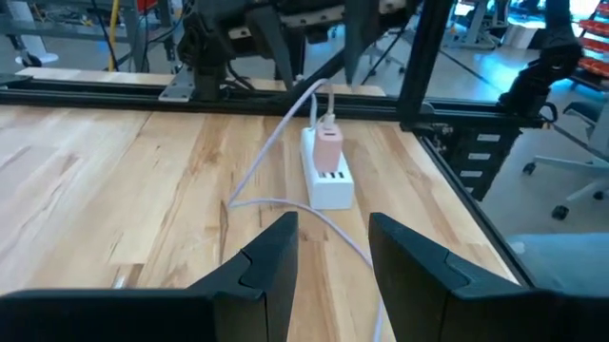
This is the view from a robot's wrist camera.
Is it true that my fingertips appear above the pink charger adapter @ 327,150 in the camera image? No.
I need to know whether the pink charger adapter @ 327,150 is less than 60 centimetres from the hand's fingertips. Yes.
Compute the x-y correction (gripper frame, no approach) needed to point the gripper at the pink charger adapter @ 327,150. Right by 1.3 centimetres, down by 4.4 centimetres.
